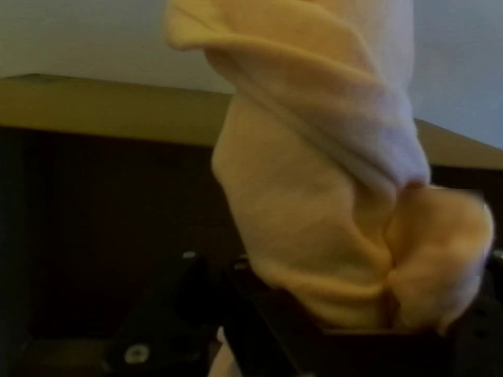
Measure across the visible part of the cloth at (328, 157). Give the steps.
True span: about 5.5 cm
Endpoints: (225, 196), (415, 126)
Span in the image = sqrt((415 - 225)^2 + (196 - 126)^2) = 202 px
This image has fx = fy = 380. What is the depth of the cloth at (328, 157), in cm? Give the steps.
Distance from the camera = focal length * true span / span in the image = 380 * 5.5 / 202 = 10.3 cm
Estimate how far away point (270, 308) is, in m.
0.097
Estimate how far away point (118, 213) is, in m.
0.519
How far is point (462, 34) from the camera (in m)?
0.457
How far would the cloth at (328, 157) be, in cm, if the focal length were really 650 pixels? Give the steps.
Distance from the camera = focal length * true span / span in the image = 650 * 5.5 / 202 = 17.7 cm
